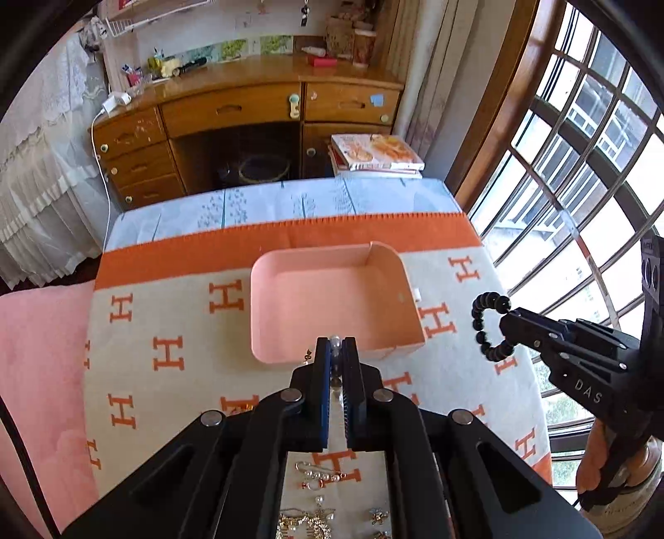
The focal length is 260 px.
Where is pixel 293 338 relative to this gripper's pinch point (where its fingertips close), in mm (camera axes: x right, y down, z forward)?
(-40, 27, 142)

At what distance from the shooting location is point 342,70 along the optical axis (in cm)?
64.9

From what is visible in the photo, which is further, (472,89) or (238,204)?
(472,89)

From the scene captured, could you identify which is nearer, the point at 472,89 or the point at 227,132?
the point at 472,89

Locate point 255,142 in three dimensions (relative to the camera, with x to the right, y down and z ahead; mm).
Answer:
(-344, -643, 1021)

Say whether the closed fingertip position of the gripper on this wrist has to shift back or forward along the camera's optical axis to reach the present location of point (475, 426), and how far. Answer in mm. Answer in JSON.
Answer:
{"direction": "back", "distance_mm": 73}

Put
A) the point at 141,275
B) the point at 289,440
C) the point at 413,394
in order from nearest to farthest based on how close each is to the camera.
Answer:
1. the point at 289,440
2. the point at 413,394
3. the point at 141,275

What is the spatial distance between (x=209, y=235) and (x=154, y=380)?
0.21 metres

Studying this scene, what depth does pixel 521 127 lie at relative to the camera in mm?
488

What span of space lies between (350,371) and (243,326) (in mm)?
211

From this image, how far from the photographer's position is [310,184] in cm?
40.5

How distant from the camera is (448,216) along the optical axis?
397 millimetres

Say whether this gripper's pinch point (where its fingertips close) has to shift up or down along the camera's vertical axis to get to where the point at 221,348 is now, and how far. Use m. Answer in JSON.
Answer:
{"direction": "down", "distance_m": 0.039}

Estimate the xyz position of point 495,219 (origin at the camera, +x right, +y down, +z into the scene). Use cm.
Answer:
(54.4, -20.3, 69.9)

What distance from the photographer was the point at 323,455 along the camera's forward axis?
21.4cm

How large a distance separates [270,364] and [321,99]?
2.640 feet

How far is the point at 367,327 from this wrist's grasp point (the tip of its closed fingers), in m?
0.16

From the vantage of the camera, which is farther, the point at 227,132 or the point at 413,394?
the point at 227,132

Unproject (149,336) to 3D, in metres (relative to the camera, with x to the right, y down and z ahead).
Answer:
(-0.224, 0.068, 0.253)

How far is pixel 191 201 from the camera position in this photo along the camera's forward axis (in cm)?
36.8

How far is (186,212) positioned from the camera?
0.36 m

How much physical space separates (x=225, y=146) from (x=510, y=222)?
5.079 ft

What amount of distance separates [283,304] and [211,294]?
0.09m

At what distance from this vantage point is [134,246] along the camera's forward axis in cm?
31.3

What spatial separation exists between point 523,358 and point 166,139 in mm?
1124

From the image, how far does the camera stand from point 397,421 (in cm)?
6.4

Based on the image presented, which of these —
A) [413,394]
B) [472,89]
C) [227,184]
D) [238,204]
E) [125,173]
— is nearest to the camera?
[413,394]
